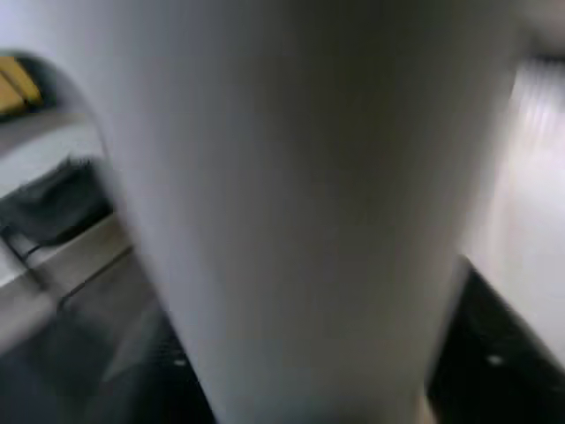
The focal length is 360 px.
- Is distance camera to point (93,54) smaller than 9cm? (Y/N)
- Y.
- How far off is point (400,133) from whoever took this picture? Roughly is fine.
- ~5cm.
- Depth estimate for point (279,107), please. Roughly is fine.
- ~5cm.
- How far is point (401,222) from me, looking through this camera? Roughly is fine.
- ~6cm.
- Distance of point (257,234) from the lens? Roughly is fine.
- ~6cm.
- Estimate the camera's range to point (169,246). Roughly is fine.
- ~6cm.
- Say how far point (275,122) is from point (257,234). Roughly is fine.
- ~2cm.
